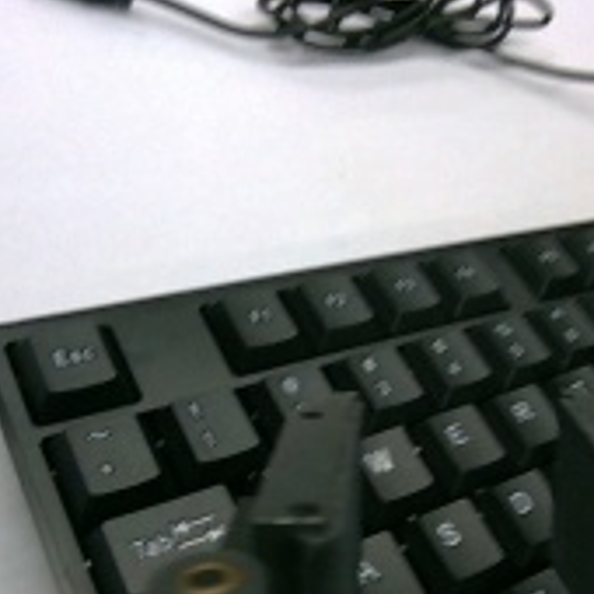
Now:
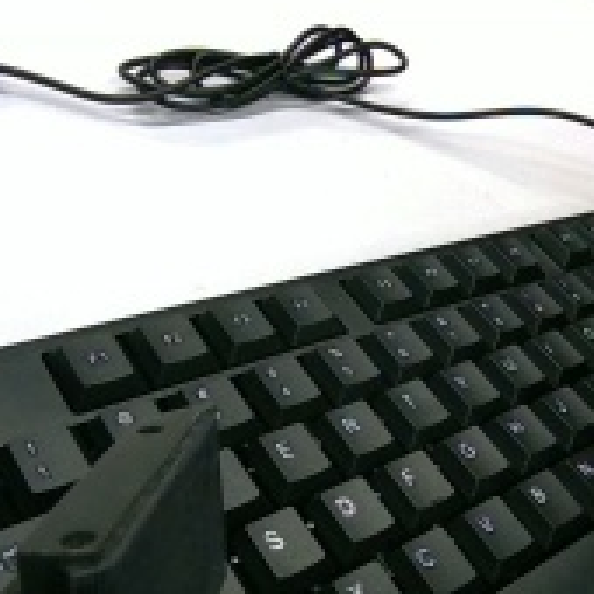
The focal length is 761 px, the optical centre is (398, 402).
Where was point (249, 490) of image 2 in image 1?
[424, 477]
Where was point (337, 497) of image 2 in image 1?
[513, 492]
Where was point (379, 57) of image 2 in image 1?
[520, 7]
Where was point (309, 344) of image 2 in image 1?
[473, 317]
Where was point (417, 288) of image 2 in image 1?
[581, 264]
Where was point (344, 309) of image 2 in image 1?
[508, 281]
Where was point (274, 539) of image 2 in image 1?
[450, 534]
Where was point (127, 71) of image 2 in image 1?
[266, 3]
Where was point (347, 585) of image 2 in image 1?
[527, 593]
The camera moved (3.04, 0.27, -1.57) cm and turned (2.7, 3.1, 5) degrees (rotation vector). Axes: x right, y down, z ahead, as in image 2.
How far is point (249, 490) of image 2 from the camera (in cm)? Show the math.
Match in image 1: (424, 477)
Lens distortion: small
Corrected for the turn = (424, 477) rotated by (-2.7, -3.1, -5) degrees = (391, 513)
Disparity in x = 391 - 249 = 142 px
Pixels from centre = 391 - 398 = -7 px
Depth = (focal length * move right - pixels from centre * move ahead) / disparity = (761 * 3.04 - (-7) * (-1.57)) / 142 = (2313.44 - 10.99) / 142 = 2302.45 / 142 = 16.2 cm
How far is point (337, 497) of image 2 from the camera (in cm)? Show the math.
Match in image 1: (513, 492)
Lens distortion: small
Corrected for the turn = (513, 492) rotated by (-2.7, -3.1, -5) degrees = (481, 519)
Disparity in x = 481 - 337 = 144 px
Pixels from centre = 481 - 398 = 83 px
Depth = (focal length * move right - pixels from centre * move ahead) / disparity = (761 * 3.04 - 83 * (-1.57)) / 144 = (2313.44 - (-130.31)) / 144 = 2443.75 / 144 = 17.0 cm
